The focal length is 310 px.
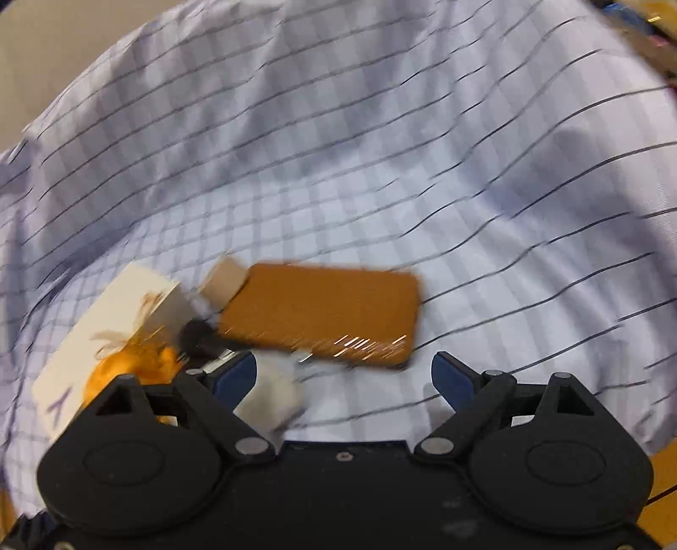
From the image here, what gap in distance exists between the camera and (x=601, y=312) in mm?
157

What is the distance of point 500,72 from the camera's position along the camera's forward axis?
22.1 centimetres

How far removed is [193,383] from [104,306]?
0.224 metres

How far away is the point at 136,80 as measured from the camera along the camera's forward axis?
264 mm

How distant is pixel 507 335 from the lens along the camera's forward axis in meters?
0.195

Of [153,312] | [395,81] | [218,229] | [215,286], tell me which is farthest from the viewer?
[218,229]

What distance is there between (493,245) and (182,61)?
15.17 inches

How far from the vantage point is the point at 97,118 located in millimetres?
259

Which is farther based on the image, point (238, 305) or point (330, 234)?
point (330, 234)

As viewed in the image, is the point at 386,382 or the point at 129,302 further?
the point at 129,302

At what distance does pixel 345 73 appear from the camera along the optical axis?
29.0cm

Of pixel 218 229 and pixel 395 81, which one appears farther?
pixel 218 229

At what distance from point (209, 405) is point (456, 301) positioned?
7.58 inches

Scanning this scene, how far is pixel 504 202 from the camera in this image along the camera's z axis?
257 mm

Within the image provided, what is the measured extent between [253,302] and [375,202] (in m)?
0.165

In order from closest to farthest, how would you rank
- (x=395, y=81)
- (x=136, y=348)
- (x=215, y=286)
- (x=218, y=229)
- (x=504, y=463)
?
(x=504, y=463), (x=136, y=348), (x=215, y=286), (x=395, y=81), (x=218, y=229)

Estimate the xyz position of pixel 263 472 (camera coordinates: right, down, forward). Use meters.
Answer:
(-0.015, 0.035, 0.049)

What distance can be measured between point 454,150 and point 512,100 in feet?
0.322

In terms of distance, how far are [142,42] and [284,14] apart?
0.181 meters

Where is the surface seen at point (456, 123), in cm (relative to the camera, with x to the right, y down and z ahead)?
(11.5, -16.3, 29.1)

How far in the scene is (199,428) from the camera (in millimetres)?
64

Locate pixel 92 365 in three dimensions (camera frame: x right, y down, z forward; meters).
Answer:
(-0.197, 0.067, 0.179)

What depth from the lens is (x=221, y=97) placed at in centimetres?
30.9
